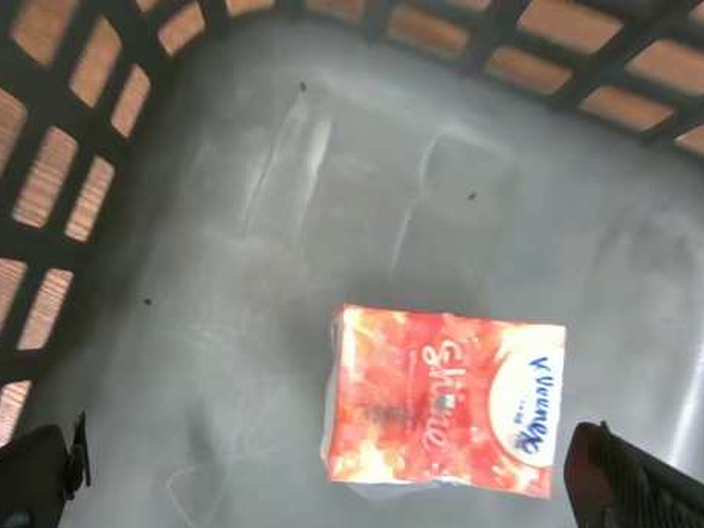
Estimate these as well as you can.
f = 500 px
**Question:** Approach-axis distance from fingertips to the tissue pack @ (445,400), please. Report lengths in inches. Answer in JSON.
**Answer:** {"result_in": 1.8}

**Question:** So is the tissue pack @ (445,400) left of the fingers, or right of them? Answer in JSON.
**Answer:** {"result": "right"}

